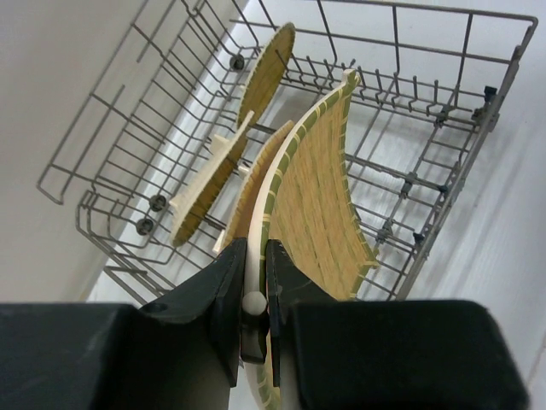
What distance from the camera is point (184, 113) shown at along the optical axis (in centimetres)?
68.0

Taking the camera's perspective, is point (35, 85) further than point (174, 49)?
No

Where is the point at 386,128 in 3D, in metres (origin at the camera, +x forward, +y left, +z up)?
(0.531, -0.179, 0.130)

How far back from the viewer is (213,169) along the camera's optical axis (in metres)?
0.418

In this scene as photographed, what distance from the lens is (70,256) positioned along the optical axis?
2.132ft

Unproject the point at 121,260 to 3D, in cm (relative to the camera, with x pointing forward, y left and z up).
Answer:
(49.0, 22.6, -7.4)

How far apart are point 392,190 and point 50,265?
2.051ft

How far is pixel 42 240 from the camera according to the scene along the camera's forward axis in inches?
23.45

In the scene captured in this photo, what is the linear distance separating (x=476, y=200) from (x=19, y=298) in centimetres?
77.2

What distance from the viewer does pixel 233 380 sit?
0.098 meters

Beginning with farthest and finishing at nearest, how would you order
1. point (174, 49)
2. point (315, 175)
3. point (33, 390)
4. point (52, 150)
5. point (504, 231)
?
point (174, 49) → point (52, 150) → point (504, 231) → point (315, 175) → point (33, 390)

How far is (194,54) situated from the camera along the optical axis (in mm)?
604

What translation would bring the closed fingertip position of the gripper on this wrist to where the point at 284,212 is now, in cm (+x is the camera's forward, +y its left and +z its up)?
(5.0, -1.2, 1.5)

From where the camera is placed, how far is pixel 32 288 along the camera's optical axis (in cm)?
61.1

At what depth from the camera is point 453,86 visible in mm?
510

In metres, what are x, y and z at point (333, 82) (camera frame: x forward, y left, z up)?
(0.597, -0.106, 0.228)

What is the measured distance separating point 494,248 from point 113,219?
0.644 m

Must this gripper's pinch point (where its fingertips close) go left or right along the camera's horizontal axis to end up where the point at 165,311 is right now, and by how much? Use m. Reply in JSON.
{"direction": "left", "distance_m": 0.017}

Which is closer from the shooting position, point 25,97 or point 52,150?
point 25,97

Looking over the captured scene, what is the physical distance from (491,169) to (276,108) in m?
0.369

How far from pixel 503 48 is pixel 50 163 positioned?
69.1cm

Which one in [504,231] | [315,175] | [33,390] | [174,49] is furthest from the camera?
[174,49]

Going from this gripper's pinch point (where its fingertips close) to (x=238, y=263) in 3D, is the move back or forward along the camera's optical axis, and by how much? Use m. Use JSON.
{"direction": "back", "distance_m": 0.038}

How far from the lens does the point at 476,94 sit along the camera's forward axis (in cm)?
46.7

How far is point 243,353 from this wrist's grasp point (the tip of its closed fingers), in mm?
46

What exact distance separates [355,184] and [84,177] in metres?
0.429
